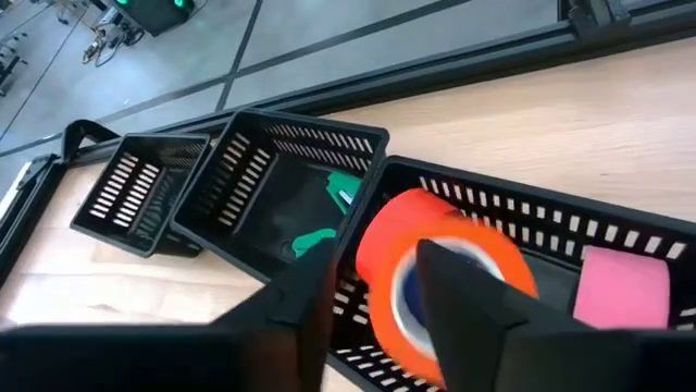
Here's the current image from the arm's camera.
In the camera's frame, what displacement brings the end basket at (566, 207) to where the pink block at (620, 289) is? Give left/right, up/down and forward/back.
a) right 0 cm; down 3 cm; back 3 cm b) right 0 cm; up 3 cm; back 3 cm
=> a
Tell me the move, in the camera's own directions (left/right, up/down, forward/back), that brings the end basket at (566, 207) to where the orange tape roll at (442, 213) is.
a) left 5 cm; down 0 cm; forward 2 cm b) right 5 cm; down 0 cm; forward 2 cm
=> a
